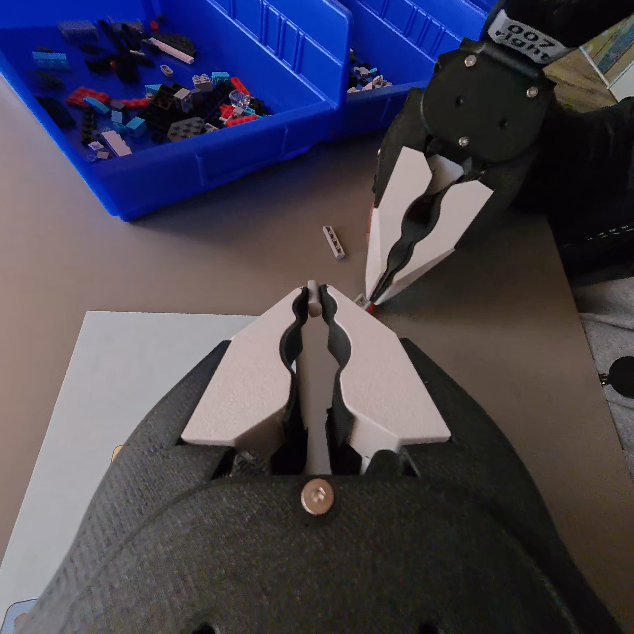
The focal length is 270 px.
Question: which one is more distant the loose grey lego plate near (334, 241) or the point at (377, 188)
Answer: the loose grey lego plate near (334, 241)

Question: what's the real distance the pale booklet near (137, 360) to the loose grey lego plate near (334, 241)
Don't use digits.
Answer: seventeen centimetres

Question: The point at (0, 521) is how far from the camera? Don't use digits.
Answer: twelve centimetres

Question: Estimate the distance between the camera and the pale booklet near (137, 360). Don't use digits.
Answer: sixteen centimetres

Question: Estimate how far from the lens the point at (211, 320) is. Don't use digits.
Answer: eighteen centimetres

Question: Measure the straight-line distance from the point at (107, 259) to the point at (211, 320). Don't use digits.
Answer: eight centimetres

